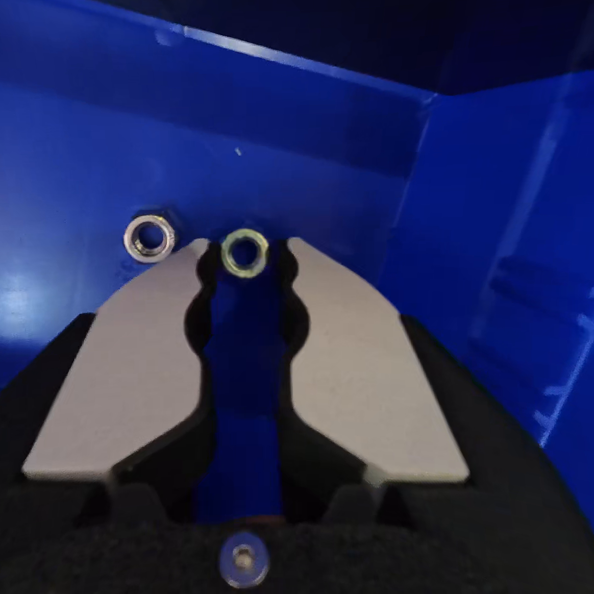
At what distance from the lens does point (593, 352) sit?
0.310 ft

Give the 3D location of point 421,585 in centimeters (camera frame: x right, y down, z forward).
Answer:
(1.4, 3.3, 5.1)

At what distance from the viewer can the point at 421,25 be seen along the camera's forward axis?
8.9 centimetres

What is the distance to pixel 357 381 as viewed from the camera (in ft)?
0.264

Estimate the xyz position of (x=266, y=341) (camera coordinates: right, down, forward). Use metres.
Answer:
(-0.013, 0.016, 0.161)

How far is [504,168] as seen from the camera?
0.117 meters

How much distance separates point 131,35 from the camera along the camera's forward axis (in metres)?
0.116

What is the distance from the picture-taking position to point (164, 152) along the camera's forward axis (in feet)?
0.423

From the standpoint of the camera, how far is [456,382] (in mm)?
83

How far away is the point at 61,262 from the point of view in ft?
0.432

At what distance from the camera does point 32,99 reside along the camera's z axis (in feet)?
0.375
